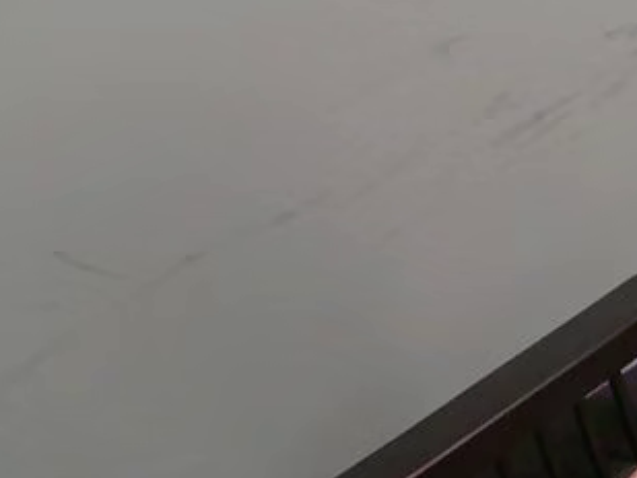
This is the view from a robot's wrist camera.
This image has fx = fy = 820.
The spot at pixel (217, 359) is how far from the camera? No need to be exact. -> 44 centimetres
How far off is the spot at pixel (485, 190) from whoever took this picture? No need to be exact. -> 48 centimetres
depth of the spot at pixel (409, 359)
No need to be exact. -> 49 centimetres
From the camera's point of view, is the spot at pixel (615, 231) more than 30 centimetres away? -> yes
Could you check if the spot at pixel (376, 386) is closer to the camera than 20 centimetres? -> no
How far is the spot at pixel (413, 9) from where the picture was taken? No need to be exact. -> 42 centimetres
